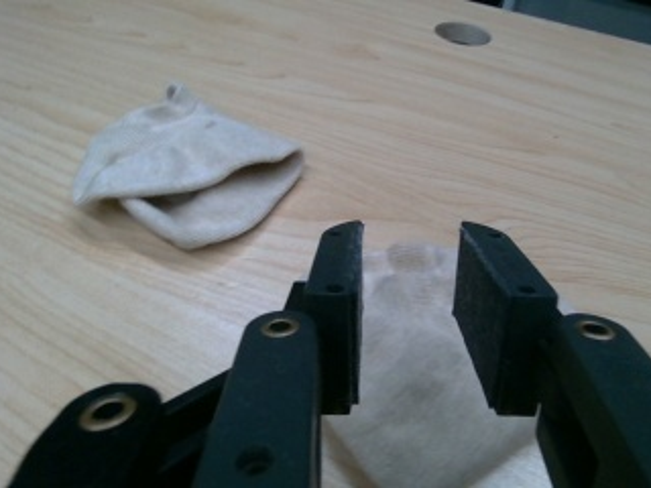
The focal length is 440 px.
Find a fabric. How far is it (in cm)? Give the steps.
Pixel: (198, 171)
Endpoints: (101, 133), (274, 204)
Size in pixels = √((274 - 101)² + (204 - 133)²) = 187 px
Real size ≈ 8.9 cm
Depth = focal length × real size / size in pixels = 440 × 8.9 / 187 = 20.9 cm
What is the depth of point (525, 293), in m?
0.074
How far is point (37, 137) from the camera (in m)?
0.233
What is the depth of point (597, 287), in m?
0.198
